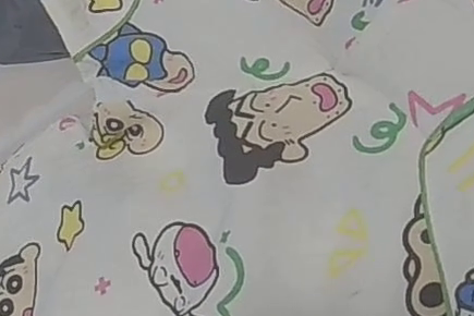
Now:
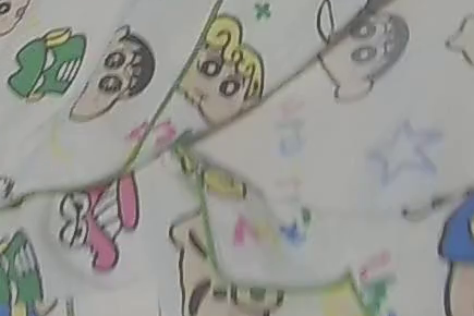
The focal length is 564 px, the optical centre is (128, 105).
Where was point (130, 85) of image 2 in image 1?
out of view
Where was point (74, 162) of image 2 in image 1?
out of view
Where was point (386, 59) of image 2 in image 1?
out of view
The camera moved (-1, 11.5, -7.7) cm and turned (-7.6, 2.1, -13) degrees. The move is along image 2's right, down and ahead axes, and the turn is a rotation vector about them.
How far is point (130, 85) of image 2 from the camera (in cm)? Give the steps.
In image 1: out of view, so can't triangulate
Depth ≈ 26.1 cm
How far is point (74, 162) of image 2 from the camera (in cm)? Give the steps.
In image 1: out of view, so can't triangulate
Depth ≈ 25.2 cm
